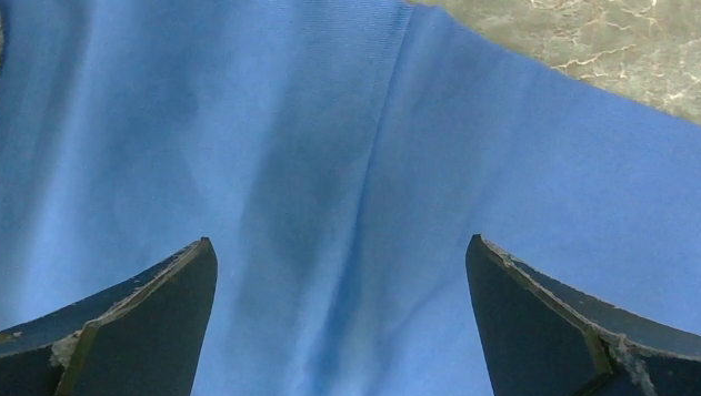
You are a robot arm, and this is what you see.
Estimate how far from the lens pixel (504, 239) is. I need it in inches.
Pixel (504, 239) sits about 7.8 inches away.
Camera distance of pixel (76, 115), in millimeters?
Somewhere near 158 millimeters.
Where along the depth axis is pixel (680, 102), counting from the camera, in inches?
Approximately 8.0 inches.
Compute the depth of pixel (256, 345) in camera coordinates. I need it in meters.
0.185 meters.
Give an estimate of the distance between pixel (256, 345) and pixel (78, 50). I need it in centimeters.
I get 12.2 centimeters.
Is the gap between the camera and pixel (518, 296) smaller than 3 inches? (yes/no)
No.
